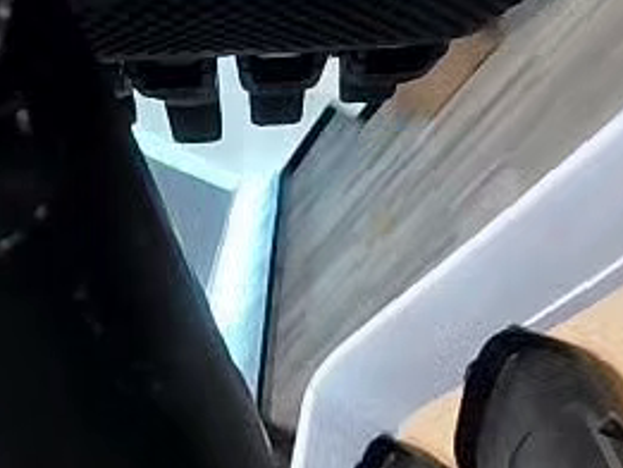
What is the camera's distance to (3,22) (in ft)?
0.155

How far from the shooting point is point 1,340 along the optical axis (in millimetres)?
49

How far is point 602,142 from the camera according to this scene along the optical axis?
37.6 centimetres

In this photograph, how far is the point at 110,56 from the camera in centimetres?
6.9

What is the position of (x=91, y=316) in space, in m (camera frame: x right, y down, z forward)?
(-0.017, 0.006, 0.052)

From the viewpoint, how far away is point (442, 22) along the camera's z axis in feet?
0.237

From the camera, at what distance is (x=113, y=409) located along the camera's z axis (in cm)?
5.5

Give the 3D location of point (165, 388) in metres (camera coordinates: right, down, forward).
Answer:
(-0.012, 0.013, 0.058)

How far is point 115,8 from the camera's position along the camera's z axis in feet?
0.198

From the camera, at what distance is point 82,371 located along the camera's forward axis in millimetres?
52

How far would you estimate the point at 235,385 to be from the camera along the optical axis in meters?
0.067

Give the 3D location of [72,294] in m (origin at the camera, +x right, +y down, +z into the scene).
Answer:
(-0.018, 0.004, 0.051)
